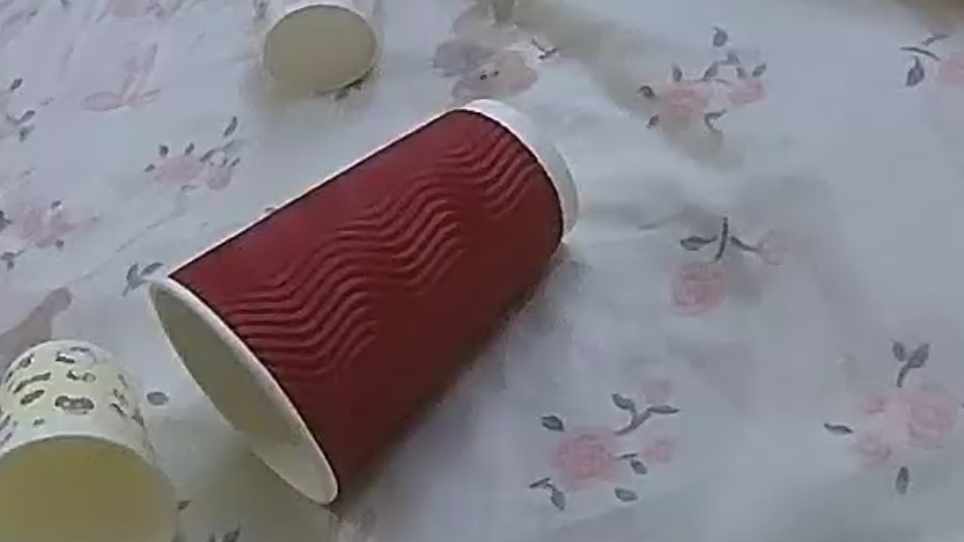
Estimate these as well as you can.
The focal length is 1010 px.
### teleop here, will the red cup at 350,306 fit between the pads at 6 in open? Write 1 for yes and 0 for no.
1

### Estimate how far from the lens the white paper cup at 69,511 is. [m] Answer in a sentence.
The distance from the camera to the white paper cup at 69,511 is 0.315 m.

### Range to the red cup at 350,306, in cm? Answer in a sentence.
From the viewpoint of this photo, the red cup at 350,306 is 28.8 cm away.

